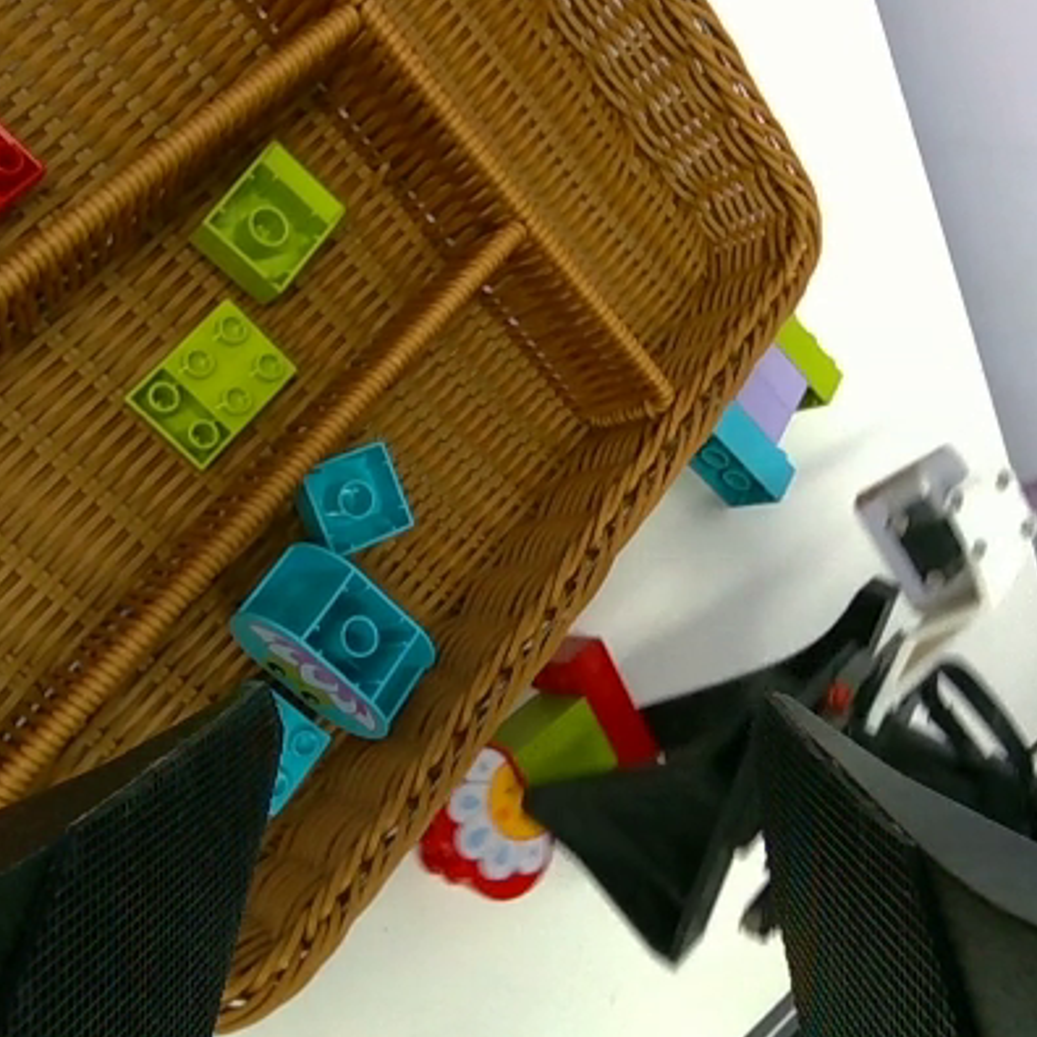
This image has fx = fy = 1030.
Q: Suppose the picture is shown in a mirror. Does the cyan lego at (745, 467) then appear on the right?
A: no
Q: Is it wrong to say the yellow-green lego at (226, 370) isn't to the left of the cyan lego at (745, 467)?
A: yes
